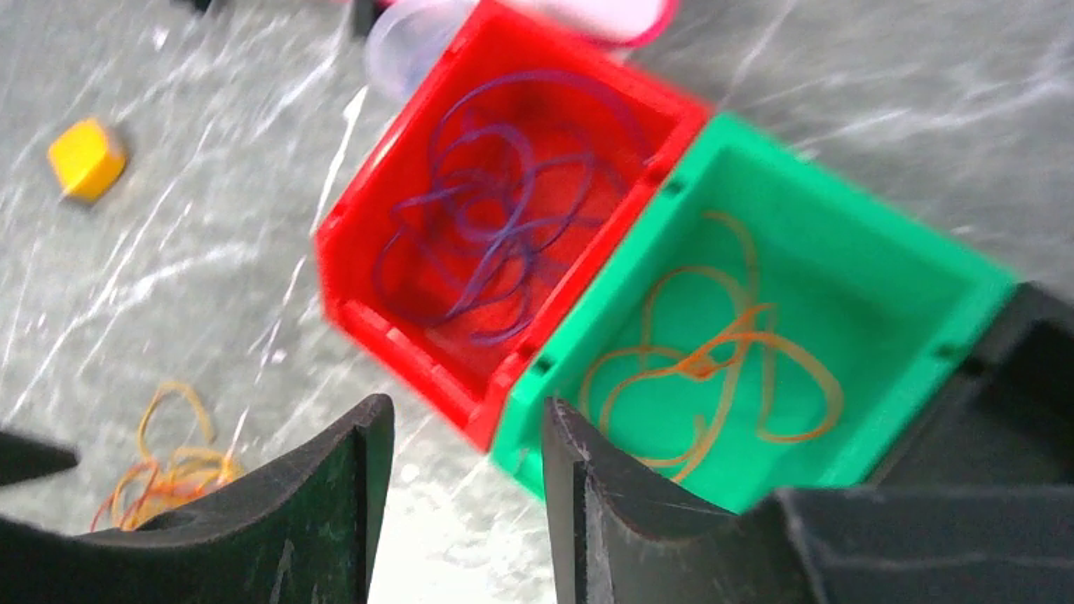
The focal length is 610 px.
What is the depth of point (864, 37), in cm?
30.3
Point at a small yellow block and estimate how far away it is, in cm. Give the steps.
Position in the image: (84, 154)
Endpoints: (60, 183), (114, 136)
Span in pixels = sqrt((114 - 60)^2 + (183 - 136)^2) = 72 px
Physical span: about 4.9 cm
Depth = focal length * physical span / span in pixels = 610 * 4.9 / 72 = 41.5 cm
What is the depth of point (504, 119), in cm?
32.6
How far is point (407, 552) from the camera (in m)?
0.339
